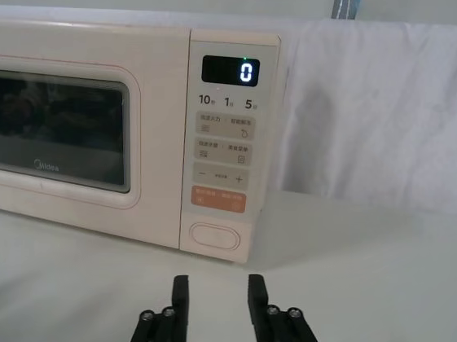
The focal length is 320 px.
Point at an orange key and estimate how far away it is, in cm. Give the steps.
Location: (218, 199)
Edge pixels: (192, 194), (245, 204)
Size in pixels = sqrt((245 - 192)^2 + (204 - 194)^2) = 54 px
Real size ≈ 5.8 cm
Depth = focal length * real size / size in pixels = 320 * 5.8 / 54 = 34.4 cm
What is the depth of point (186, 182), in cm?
34.8
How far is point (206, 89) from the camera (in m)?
0.306
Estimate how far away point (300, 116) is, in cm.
63.0
